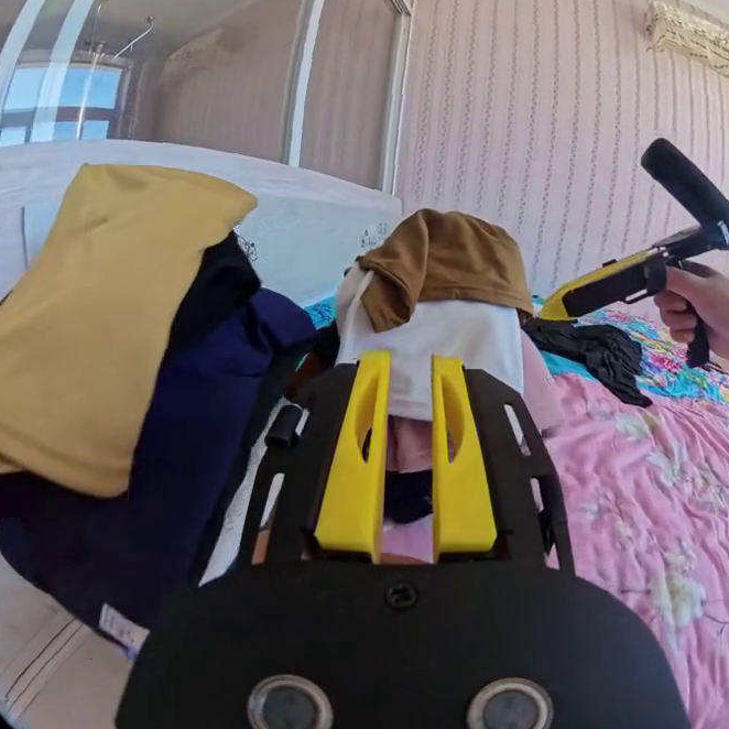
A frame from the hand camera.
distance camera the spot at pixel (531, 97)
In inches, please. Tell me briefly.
About 44.7 inches.
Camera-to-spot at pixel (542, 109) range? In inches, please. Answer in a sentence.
That's 44.9 inches.
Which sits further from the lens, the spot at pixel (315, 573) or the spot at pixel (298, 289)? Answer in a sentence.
The spot at pixel (298, 289) is more distant.
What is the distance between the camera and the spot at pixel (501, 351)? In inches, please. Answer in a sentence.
That's 11.7 inches.
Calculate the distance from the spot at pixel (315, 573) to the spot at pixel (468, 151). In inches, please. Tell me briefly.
Roughly 76.2 inches.
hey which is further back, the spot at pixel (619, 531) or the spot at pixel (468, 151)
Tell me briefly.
The spot at pixel (468, 151), by depth.
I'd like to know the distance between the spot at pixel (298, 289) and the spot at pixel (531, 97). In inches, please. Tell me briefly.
Around 64.8 inches, point to point.
